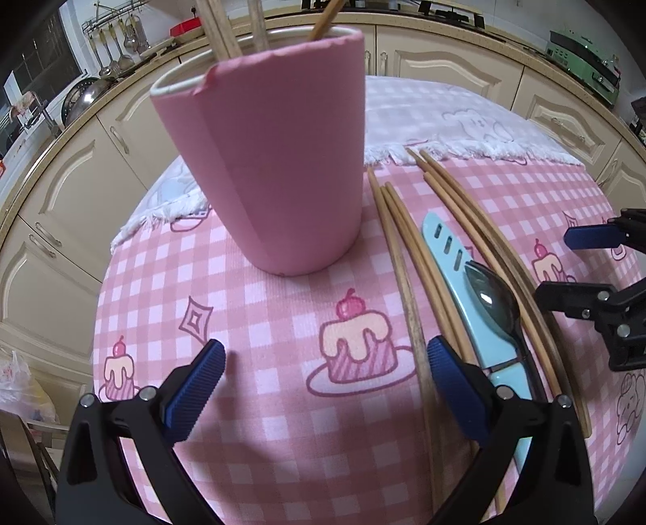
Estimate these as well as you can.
Q: The pink checked tablecloth @ (262, 464) closer than pixel (483, 95)? (Y/N)
A: Y
Q: Work out whether pixel (407, 347) or pixel (365, 229) is the more distant one.
A: It's pixel (365, 229).
Q: how far away is pixel (394, 232) from the camera in this shot
Answer in cm. Roughly is fine.
A: Roughly 14 centimeters.
